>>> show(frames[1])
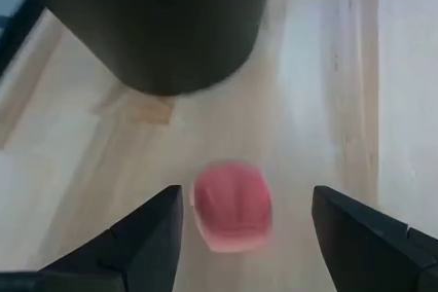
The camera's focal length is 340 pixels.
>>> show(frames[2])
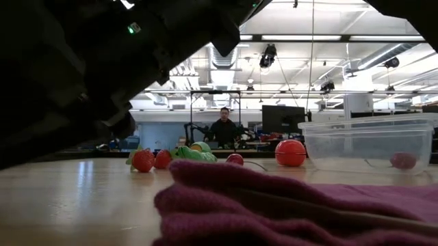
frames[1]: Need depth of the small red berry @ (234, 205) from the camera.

approx. 11.6 cm

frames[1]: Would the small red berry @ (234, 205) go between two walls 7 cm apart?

yes

